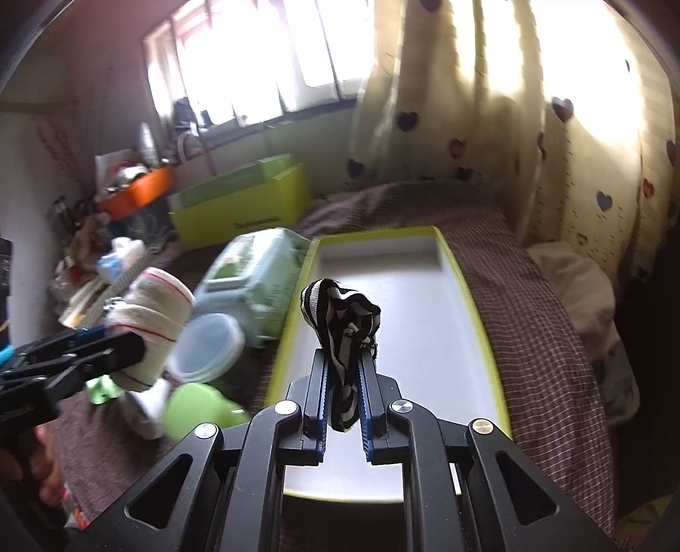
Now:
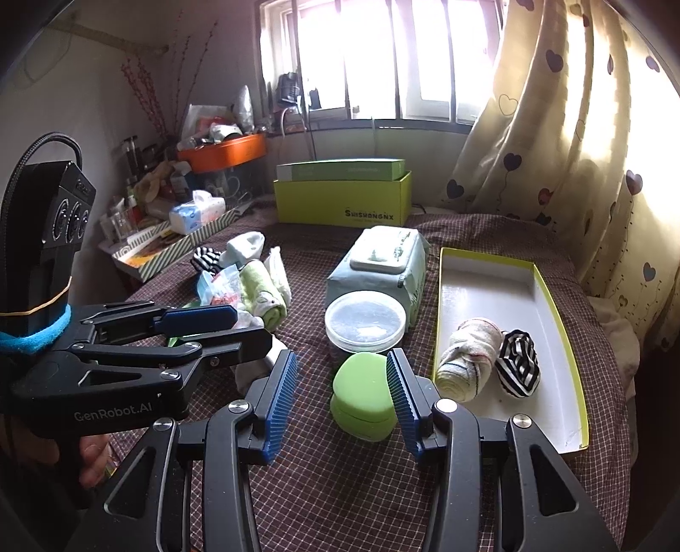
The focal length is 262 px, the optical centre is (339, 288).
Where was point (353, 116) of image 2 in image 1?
[243, 124]
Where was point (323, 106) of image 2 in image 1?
[215, 123]
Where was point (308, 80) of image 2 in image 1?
[198, 102]
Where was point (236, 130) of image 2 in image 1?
[142, 169]
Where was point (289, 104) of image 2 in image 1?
[184, 129]
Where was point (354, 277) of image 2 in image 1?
[205, 300]
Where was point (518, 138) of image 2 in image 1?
[407, 93]
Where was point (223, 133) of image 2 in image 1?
[129, 175]
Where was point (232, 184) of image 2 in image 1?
[149, 222]
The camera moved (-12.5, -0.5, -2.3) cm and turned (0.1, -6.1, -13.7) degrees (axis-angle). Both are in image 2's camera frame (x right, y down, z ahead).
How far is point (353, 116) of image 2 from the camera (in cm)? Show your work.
Match in image 1: (243, 124)
Lens distortion: too large to triangulate
Depth ≈ 61.1 cm
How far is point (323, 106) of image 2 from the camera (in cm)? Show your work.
Match in image 1: (215, 123)
Lens distortion: too large to triangulate
Depth ≈ 63.9 cm
